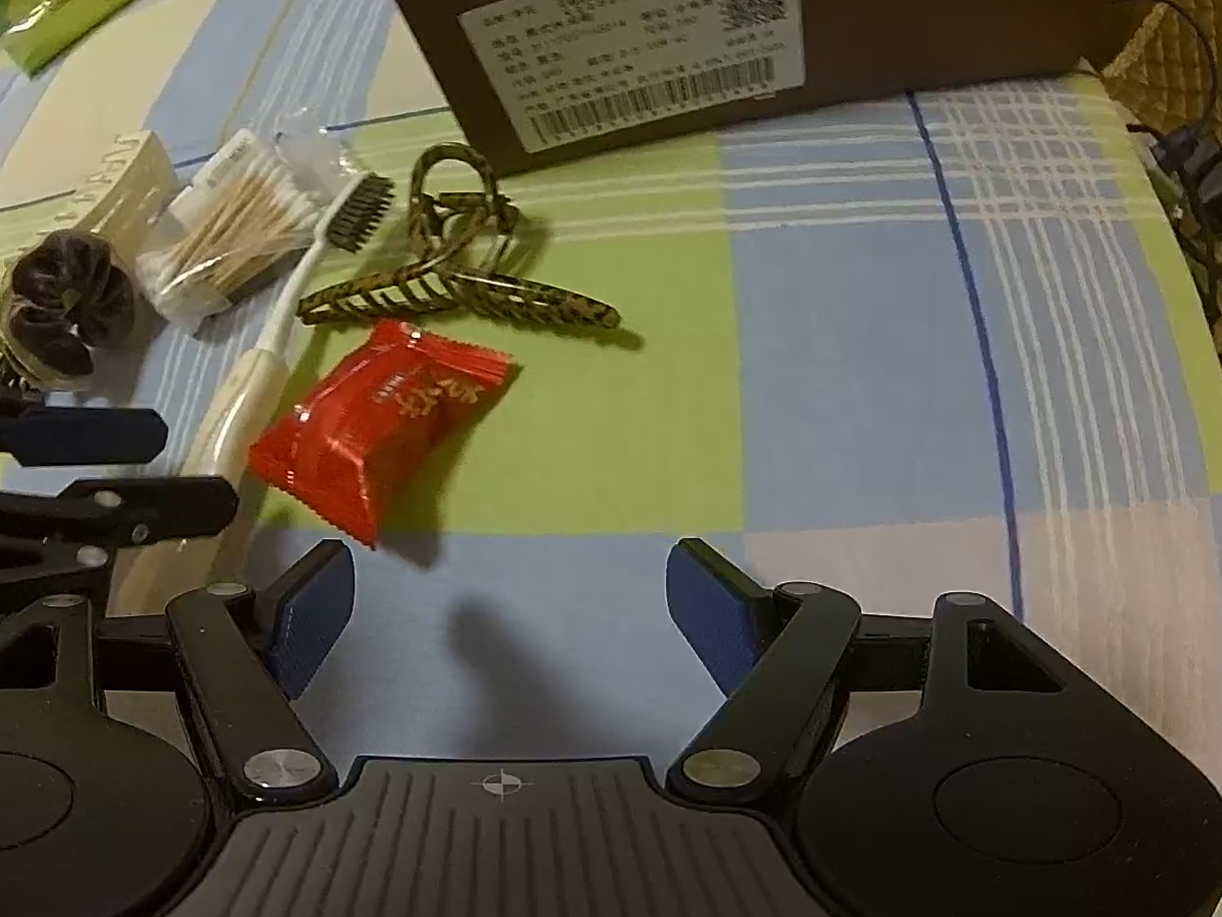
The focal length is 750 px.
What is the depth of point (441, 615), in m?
0.193
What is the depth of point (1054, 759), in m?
0.048
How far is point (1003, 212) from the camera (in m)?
0.196
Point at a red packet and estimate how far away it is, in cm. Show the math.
Position in the image: (350, 446)
Edges: (329, 373), (428, 452)
Size in pixels = sqrt((428 - 329)^2 + (452 - 373)^2) = 127 px
Real size: about 3.5 cm
Depth = focal length * real size / size in pixels = 750 * 3.5 / 127 = 20.7 cm
